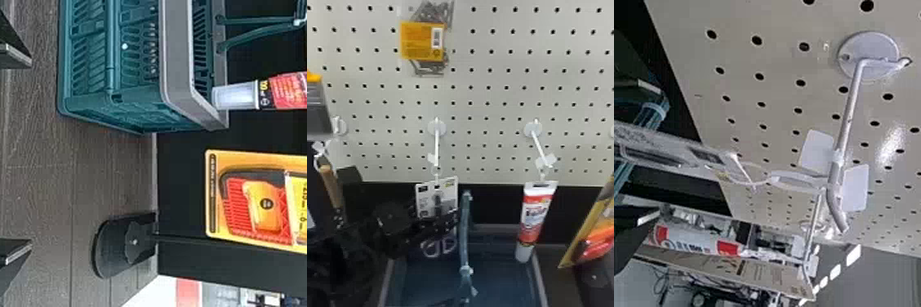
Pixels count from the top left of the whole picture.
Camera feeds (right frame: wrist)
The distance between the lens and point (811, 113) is 211 millimeters.
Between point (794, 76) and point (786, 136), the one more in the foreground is point (794, 76).
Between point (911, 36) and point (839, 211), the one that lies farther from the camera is point (911, 36).
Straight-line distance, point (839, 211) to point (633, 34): 218 millimeters.
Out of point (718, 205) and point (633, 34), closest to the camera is point (633, 34).
